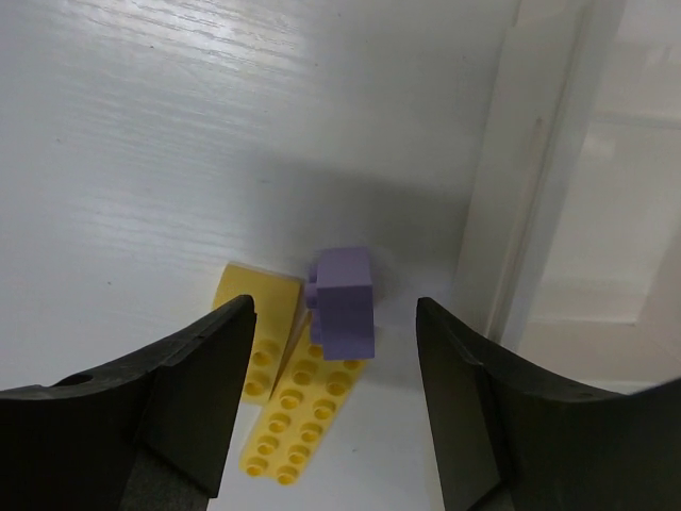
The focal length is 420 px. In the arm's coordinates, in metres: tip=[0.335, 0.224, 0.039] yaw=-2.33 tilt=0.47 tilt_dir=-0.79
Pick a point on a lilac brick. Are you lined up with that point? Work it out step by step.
Lilac brick: pixel (343, 303)
Where the gripper would land: (333, 306)
Gap right in the picture ≈ 0.004 m
Gap up in the picture ≈ 0.003 m
Picture right, in the arm's axes = (cos(yaw), sin(yaw)) = (cos(-2.33), sin(-2.33)) = (-0.688, -0.725)
Picture up, in the arm's axes = (-sin(yaw), cos(yaw)) = (0.725, -0.688)
Move = gap right * picture right + gap up * picture up = 0.004 * (-0.688, -0.725) + 0.003 * (0.725, -0.688) = (-0.001, -0.005) m
New position = tip + move = (0.335, 0.224) + (-0.001, -0.005) = (0.334, 0.219) m
Distance to move = sqrt((-0.001)^2 + (-0.005)^2) = 0.005 m
Lined up (within 0.02 m)? 0.005 < 0.02, so yes
